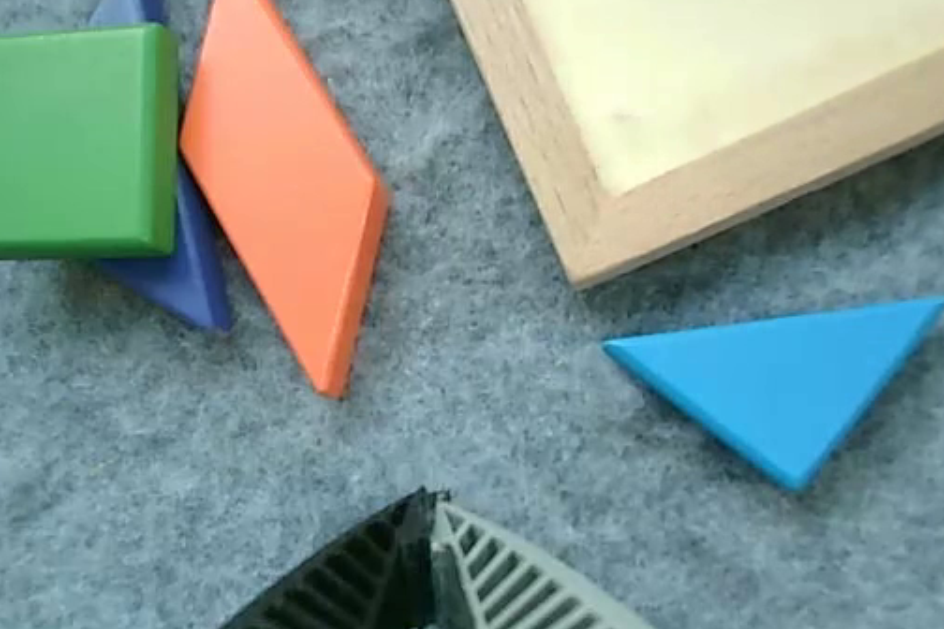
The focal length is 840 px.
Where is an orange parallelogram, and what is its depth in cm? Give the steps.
Pixel: (281, 169)
Endpoints: (214, 212), (353, 133)
Size in pixels = √((353 − 214)² + (212 − 133)²) = 160 px
True size ≈ 2.5 cm
Distance from the camera = focal length × true size ÷ size in pixels = 840 × 2.5 ÷ 160 = 13.1 cm
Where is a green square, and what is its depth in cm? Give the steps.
Pixel: (68, 141)
Endpoints: (63, 32), (63, 257)
Size in pixels = 257 − 32 = 225 px
True size ≈ 3.4 cm
Distance from the camera = focal length × true size ÷ size in pixels = 840 × 3.4 ÷ 225 = 12.7 cm
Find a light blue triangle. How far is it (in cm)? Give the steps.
Pixel: (787, 380)
Endpoints: (775, 318), (798, 489)
Size in pixels = √((798 − 775)² + (489 − 318)²) = 173 px
True size ≈ 2.3 cm
Distance from the camera = focal length × true size ÷ size in pixels = 840 × 2.3 ÷ 173 = 11.2 cm
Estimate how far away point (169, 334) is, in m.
0.140
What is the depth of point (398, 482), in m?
0.131
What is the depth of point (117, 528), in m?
0.140
